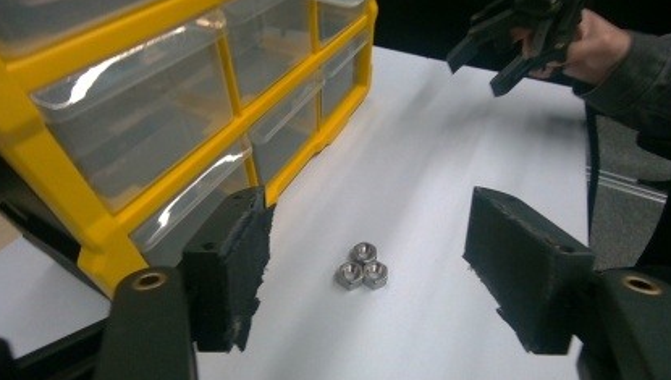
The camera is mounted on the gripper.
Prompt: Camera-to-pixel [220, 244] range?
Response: Around 7.2 centimeters

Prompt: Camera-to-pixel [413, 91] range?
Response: Around 52.3 centimeters

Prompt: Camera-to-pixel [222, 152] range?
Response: Around 26.4 centimeters

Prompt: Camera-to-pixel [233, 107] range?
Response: Around 26.6 centimeters

